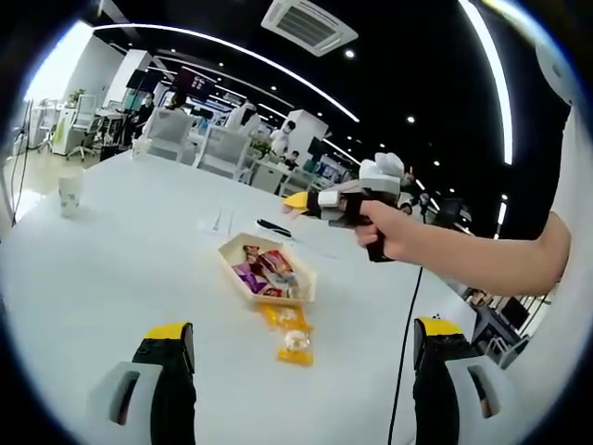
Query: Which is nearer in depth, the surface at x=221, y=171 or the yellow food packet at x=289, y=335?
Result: The yellow food packet at x=289, y=335, by the look of it.
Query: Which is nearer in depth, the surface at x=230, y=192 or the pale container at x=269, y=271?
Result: The pale container at x=269, y=271, by the look of it.
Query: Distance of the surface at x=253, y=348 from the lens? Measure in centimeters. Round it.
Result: About 22 centimeters.
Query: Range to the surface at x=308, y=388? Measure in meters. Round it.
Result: Around 0.20 meters.
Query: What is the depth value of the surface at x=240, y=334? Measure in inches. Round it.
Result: It's 9 inches away.
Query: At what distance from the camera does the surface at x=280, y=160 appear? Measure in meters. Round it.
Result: It's 3.55 meters away.
